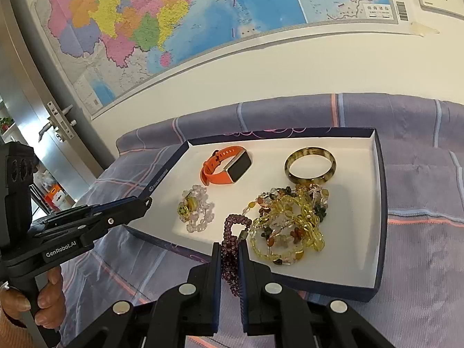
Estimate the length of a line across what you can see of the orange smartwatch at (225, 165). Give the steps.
Actual span: about 7.0 cm
Edge pixels: (200, 173), (250, 159)
Span in pixels = sqrt((250 - 200)^2 + (173 - 159)^2) = 52 px
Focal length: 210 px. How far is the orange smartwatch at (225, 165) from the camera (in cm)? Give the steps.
Depth = focal length * actual span / span in pixels = 210 * 7.0 / 52 = 28.3 cm
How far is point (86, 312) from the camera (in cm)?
20.9
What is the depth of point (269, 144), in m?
0.28
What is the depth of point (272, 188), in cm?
24.0
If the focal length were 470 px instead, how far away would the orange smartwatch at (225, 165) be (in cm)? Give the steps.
Depth = focal length * actual span / span in pixels = 470 * 7.0 / 52 = 63.3 cm
